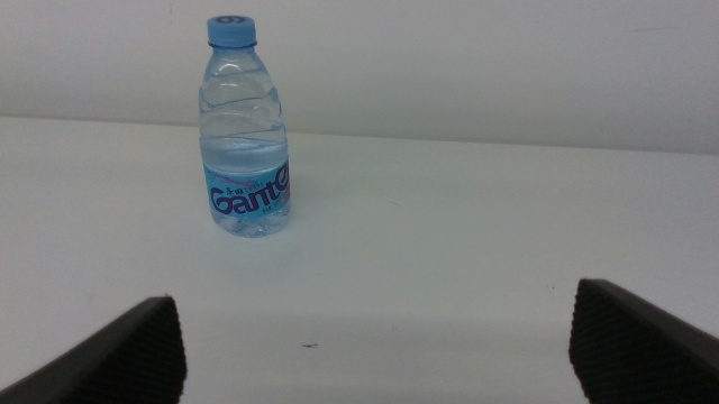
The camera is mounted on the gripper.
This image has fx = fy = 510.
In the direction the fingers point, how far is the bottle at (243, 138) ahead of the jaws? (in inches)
10.2 in forward.

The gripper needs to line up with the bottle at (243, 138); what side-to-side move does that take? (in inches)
3.5 in left to line up with the bottle at (243, 138).

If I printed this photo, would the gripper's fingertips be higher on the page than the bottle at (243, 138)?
No.

